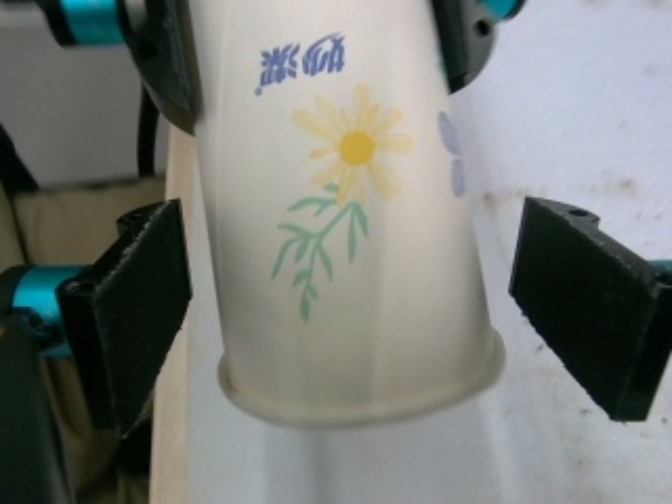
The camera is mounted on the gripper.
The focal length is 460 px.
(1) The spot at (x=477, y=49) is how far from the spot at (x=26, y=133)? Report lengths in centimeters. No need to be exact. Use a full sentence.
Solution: Measured point to point, the spot at (x=26, y=133) and the spot at (x=477, y=49) are 131 centimeters apart.
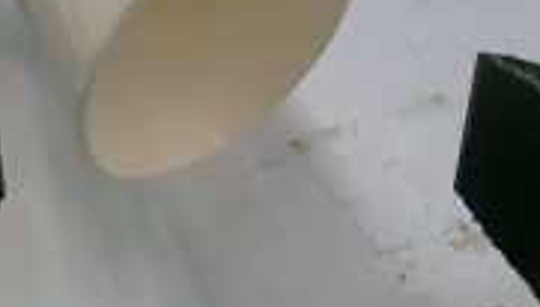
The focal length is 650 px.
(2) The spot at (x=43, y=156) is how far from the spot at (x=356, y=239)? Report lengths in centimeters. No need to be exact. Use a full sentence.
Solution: Measured point to point, the spot at (x=356, y=239) and the spot at (x=43, y=156) are 13 centimeters apart.
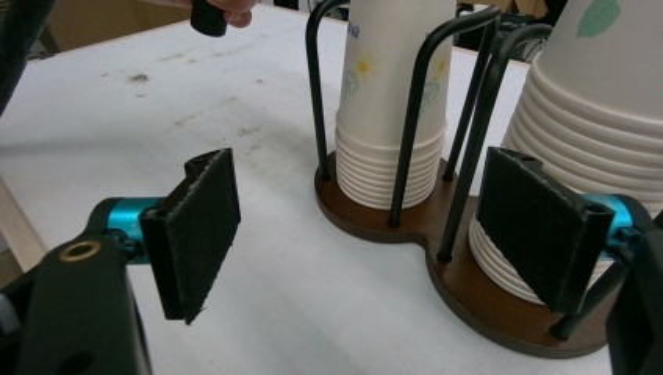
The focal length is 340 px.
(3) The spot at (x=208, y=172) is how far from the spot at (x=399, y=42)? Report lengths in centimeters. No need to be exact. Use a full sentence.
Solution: Measured point to point, the spot at (x=399, y=42) and the spot at (x=208, y=172) are 12 centimeters apart.
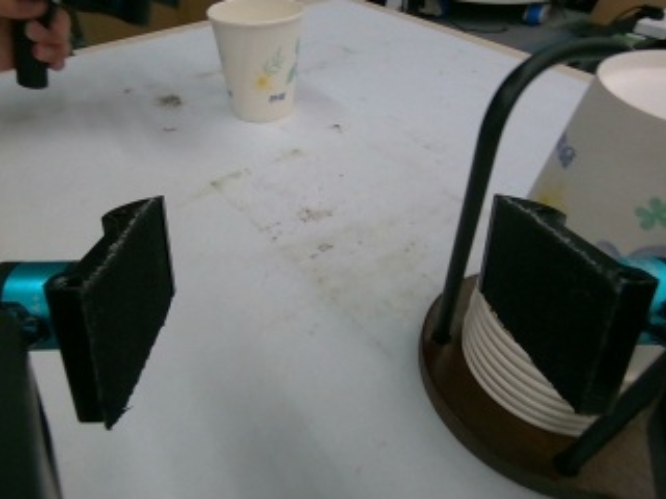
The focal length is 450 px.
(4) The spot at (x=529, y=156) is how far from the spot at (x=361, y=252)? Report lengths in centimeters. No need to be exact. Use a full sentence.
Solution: Measured point to point, the spot at (x=361, y=252) and the spot at (x=529, y=156) are 17 centimeters apart.
